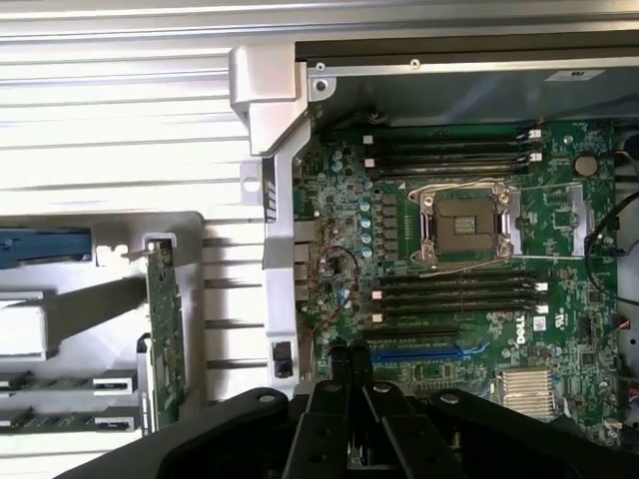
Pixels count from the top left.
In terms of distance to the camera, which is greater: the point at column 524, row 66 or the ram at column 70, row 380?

ram at column 70, row 380

